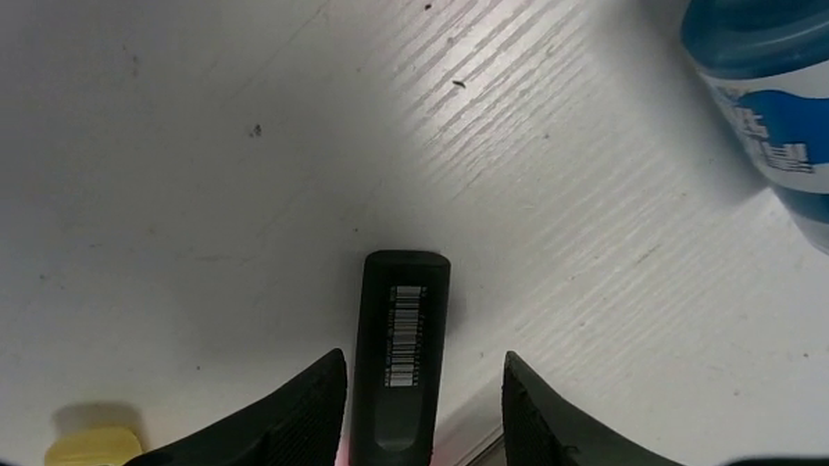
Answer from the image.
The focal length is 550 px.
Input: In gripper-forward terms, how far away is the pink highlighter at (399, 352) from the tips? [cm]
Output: Approximately 0.6 centimeters
